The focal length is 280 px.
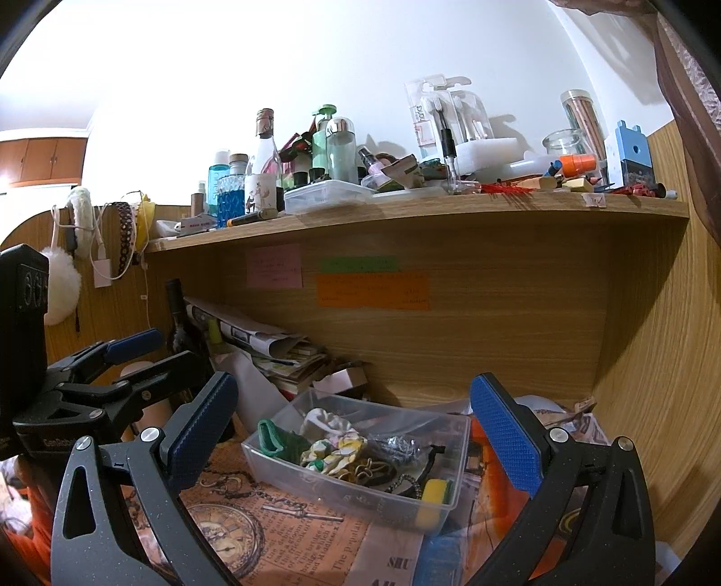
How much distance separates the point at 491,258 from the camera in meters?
0.391

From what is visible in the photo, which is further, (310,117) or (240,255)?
(240,255)

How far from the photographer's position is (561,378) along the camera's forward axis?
0.367m

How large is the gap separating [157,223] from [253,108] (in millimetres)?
362

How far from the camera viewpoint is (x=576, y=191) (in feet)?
0.528

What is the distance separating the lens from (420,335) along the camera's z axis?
46.3 cm

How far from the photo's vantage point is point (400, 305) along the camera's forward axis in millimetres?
467

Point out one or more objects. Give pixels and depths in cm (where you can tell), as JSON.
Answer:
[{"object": "green cloth roll", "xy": [275, 439], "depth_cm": 30.3}, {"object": "wooden shelf", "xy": [405, 212], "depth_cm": 22.1}, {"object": "wine bottle", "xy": [178, 323], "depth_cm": 38.9}, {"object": "clear plastic box", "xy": [315, 486]}, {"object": "floral scrunchie", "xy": [335, 450], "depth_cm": 31.3}, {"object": "yellow sponge", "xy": [435, 493], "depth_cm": 25.2}]

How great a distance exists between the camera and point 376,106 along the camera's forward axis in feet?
1.386

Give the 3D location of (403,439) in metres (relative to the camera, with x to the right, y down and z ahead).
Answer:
(0.063, 0.177, 0.315)

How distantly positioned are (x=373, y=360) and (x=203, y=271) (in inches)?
16.58

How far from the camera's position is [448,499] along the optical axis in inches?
9.59

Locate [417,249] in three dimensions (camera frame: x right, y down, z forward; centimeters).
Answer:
(10.3, -7.9, 43.7)

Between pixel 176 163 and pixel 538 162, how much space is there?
91.1 cm

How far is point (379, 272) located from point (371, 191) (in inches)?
9.39

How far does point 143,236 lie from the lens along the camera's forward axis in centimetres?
37.8

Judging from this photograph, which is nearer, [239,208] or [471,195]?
[471,195]

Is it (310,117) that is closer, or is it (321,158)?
(321,158)
